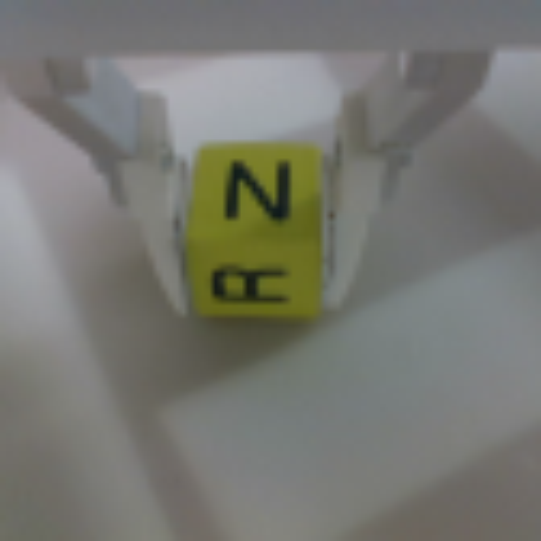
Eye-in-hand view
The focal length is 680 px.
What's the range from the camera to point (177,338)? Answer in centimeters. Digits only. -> 17.9
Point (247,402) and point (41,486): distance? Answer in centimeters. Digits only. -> 5.1
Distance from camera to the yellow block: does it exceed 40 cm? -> nope
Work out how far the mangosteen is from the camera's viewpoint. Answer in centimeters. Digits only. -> no mangosteen visible
